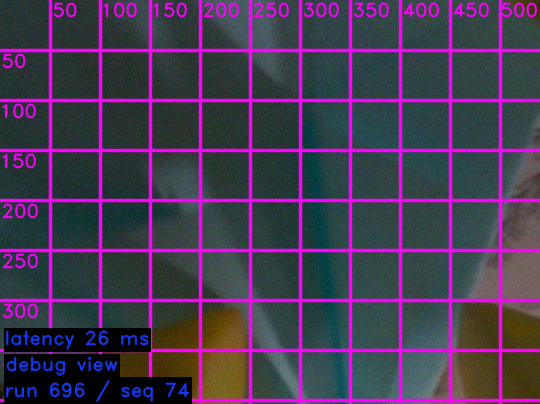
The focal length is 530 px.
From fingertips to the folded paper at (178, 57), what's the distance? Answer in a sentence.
The separation between the fingertips and the folded paper at (178, 57) measures 6.0 cm.
